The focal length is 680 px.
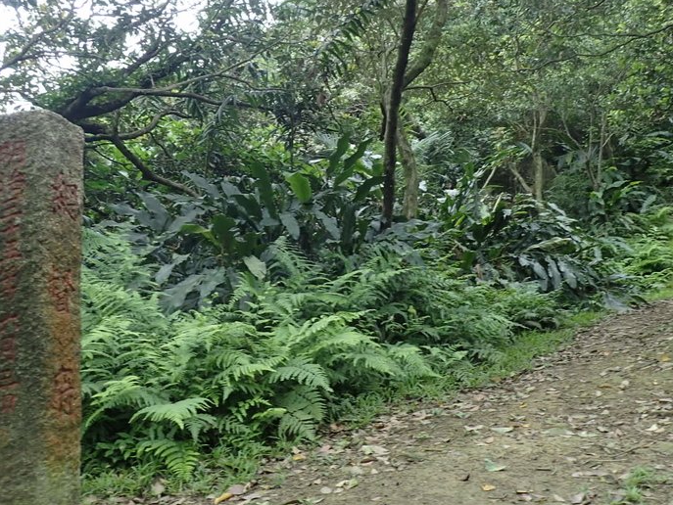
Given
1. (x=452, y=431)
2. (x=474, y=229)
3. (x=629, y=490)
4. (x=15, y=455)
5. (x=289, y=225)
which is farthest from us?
(x=474, y=229)

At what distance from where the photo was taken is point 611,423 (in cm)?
490

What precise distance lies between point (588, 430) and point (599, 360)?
227 cm

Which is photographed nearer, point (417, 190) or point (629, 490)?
point (629, 490)

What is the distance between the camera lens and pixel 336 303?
250 inches

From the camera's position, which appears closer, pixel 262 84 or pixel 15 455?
pixel 15 455

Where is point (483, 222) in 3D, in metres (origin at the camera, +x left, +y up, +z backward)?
(-2.29, 0.47, -10.61)

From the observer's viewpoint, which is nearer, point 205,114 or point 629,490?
point 629,490

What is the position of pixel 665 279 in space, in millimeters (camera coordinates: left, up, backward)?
(-5357, -430, -11110)

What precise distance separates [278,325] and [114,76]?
14.5ft

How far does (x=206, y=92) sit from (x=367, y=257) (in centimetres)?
276

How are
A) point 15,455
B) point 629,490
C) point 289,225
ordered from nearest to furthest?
point 15,455, point 629,490, point 289,225

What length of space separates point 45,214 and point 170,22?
6154 mm

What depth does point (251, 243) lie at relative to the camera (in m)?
7.30

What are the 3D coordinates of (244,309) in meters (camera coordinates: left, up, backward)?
(0.82, -0.50, -6.11)

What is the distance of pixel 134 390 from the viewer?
177 inches

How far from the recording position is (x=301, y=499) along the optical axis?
3.87 metres

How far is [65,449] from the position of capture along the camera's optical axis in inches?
101

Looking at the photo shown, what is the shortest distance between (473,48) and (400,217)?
11.3ft

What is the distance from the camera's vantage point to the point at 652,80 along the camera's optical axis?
30.7 feet

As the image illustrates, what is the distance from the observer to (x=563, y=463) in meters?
4.16

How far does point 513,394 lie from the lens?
5.93 metres

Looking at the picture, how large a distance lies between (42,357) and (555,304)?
7.91m
